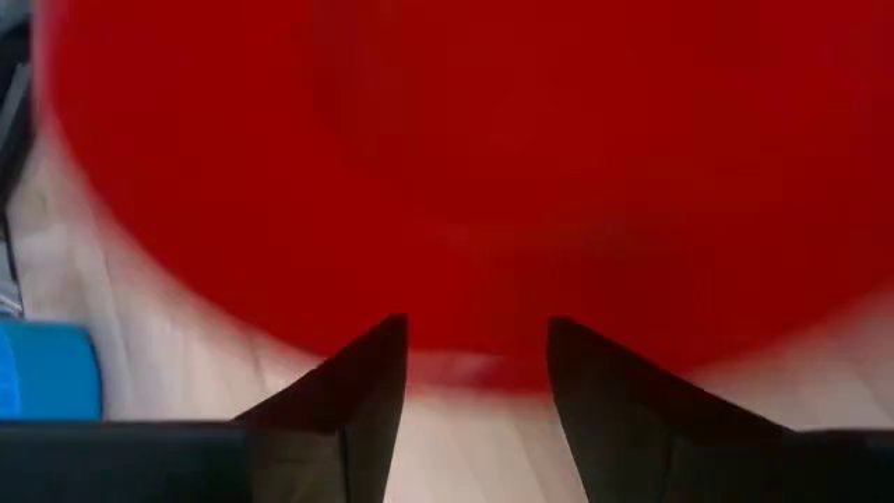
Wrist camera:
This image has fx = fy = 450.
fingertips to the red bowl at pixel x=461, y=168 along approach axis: 0.049 m
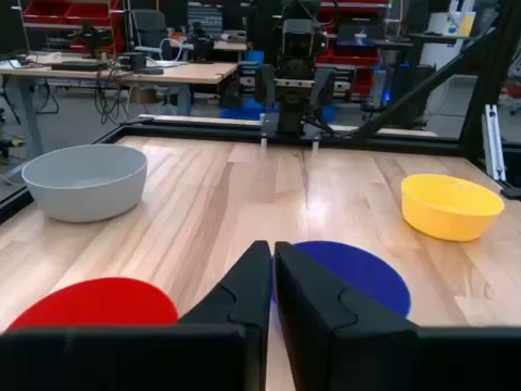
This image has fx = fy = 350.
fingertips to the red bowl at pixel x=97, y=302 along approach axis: 0.142 m
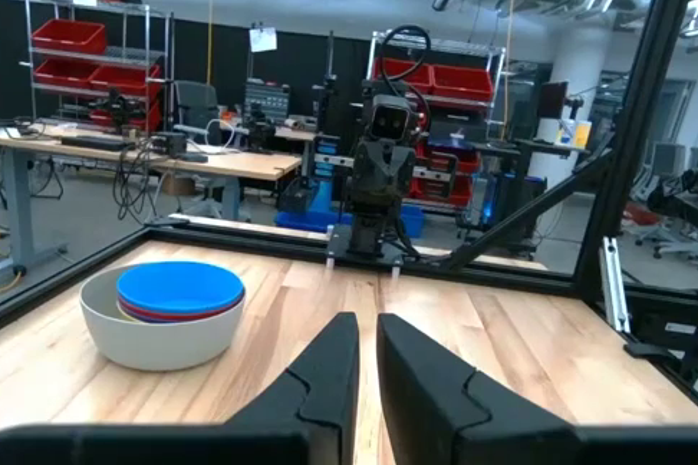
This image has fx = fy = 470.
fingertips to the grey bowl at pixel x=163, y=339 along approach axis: 0.258 m
